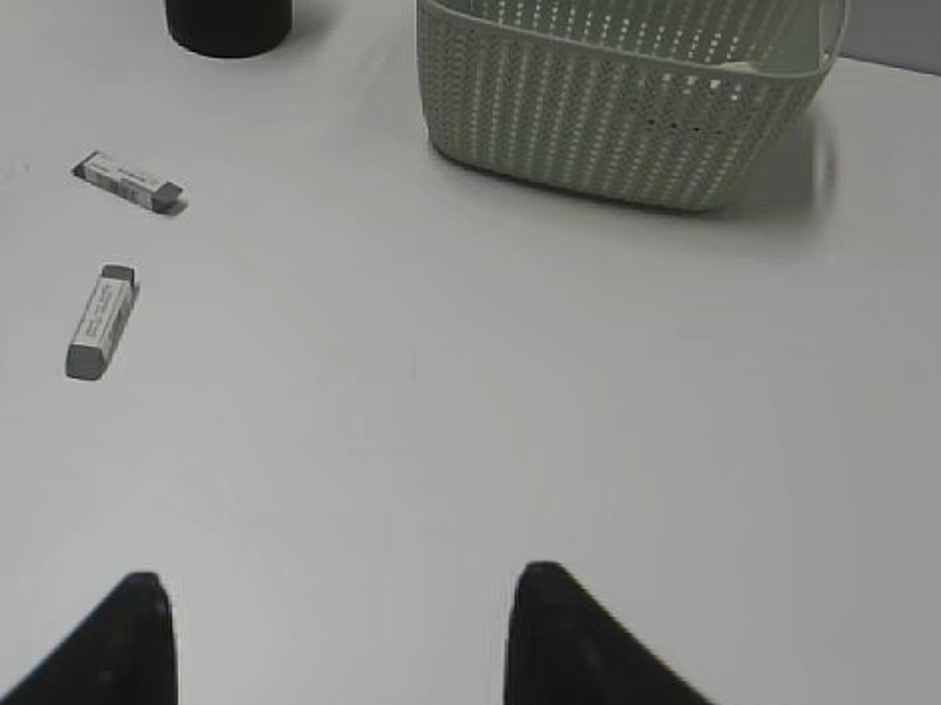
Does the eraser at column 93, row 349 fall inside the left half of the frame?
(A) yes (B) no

A

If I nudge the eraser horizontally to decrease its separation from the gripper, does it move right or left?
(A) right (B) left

A

